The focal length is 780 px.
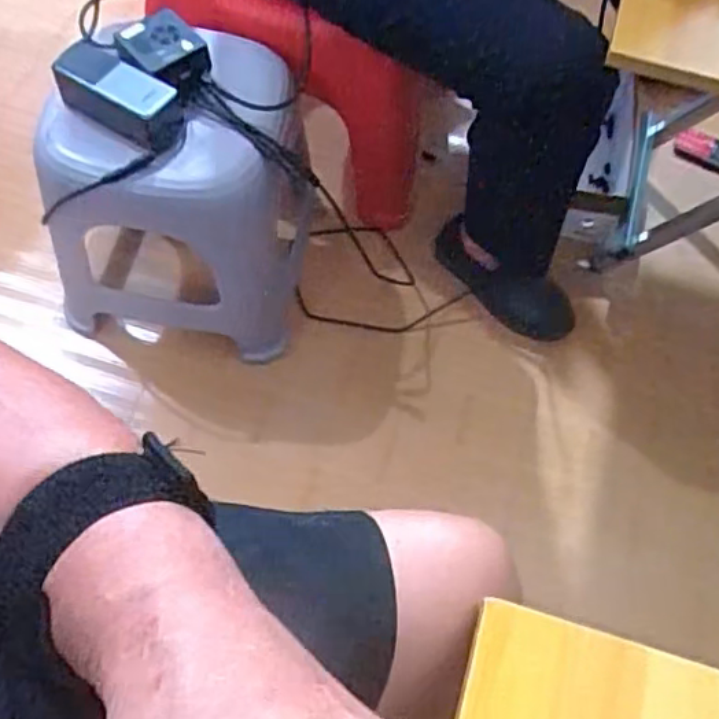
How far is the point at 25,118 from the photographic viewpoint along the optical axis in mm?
1383

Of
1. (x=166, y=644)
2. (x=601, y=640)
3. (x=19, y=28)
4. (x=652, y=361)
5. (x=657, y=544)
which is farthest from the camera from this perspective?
(x=19, y=28)

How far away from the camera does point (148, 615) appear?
188 millimetres

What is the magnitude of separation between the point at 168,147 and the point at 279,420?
372mm

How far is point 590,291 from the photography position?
3.941 ft

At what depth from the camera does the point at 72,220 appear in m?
0.921

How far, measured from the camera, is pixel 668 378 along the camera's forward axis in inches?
43.54

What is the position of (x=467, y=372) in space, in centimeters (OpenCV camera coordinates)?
(15.0, 1.8, 109.0)

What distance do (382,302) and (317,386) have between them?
0.158m

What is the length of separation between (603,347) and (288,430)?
0.459 m

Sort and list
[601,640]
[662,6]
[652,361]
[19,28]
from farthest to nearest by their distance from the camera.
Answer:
[19,28]
[652,361]
[662,6]
[601,640]

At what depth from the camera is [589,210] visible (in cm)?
116.3

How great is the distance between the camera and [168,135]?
0.882m

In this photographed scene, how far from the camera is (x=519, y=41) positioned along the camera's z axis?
2.924ft

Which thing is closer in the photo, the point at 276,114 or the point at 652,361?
the point at 276,114

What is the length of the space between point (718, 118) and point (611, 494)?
651mm

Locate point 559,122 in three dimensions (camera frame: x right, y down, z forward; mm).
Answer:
(244, -289, 956)

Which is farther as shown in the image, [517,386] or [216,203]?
[517,386]

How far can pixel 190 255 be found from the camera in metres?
1.215

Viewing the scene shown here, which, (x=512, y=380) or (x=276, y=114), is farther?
(x=512, y=380)

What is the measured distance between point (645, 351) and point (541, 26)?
1.605 ft

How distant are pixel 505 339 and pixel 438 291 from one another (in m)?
0.120

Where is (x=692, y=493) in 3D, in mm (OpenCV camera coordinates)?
(440, 177, 1024)
